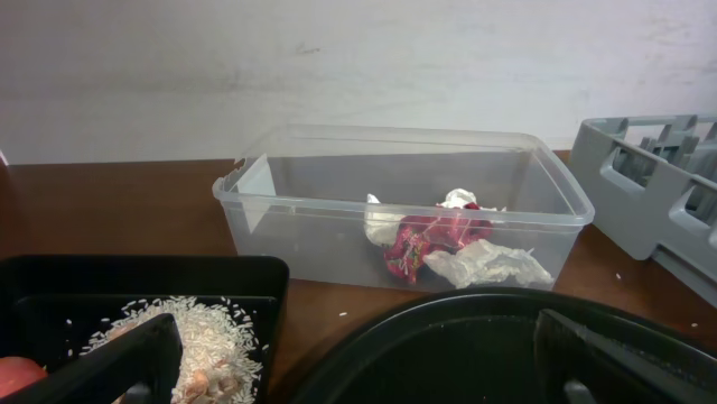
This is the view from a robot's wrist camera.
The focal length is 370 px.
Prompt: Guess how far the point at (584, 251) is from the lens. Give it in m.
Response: 0.385 meters

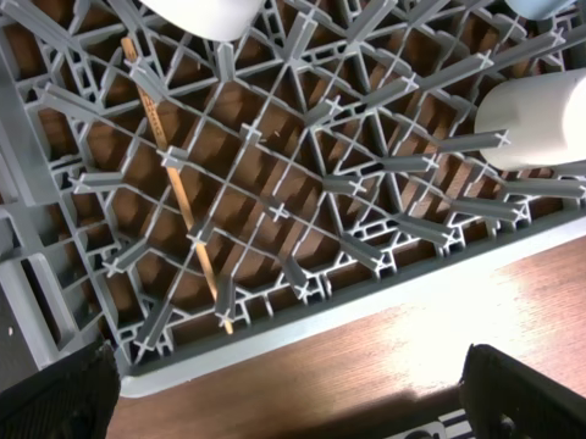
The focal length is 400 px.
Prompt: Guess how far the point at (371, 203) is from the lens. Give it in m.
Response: 0.335 meters

